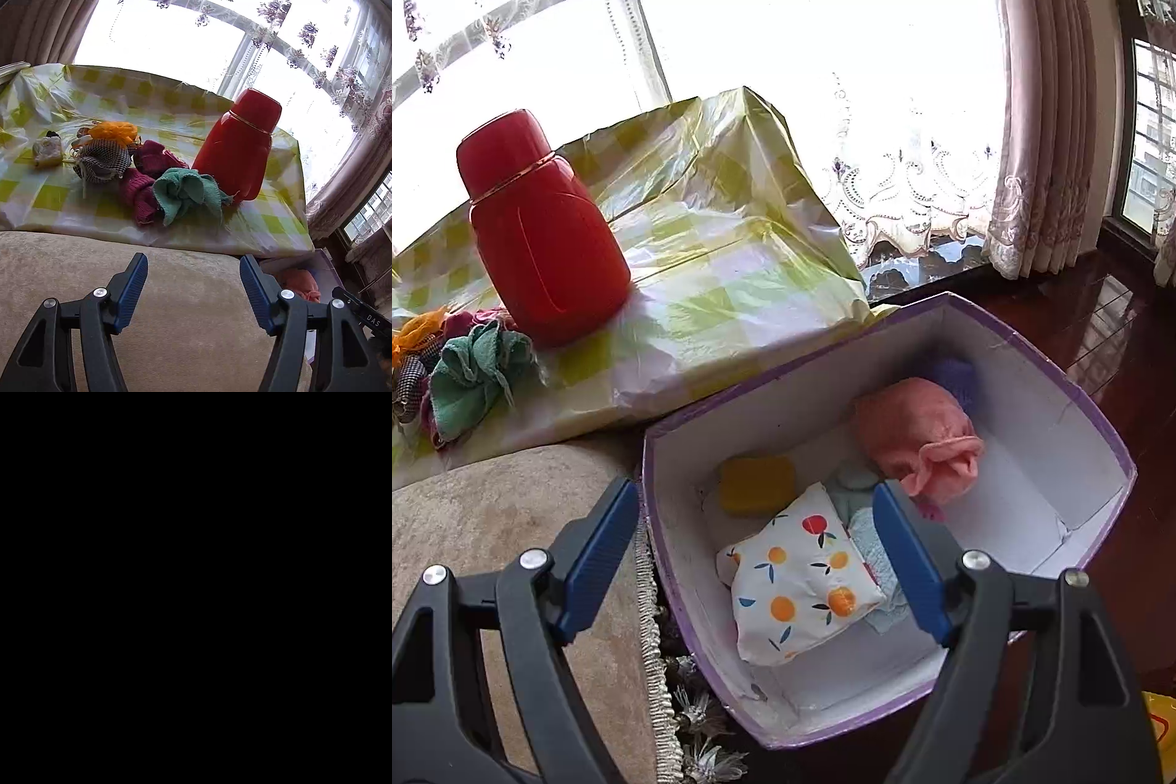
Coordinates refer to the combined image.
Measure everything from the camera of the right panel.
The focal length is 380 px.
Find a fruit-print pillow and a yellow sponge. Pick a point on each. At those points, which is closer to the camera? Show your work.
Fruit-print pillow: at (801, 587), depth ≈ 22.3 cm
Yellow sponge: at (758, 484), depth ≈ 32.8 cm
Depths: 22.3 < 32.8
Closer to the camera: fruit-print pillow
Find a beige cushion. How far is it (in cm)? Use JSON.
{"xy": [474, 556], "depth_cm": 15.0}
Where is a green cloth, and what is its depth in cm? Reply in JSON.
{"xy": [474, 377], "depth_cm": 27.4}
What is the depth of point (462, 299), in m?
0.55
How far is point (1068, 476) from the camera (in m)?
0.24
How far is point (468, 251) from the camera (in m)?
0.58
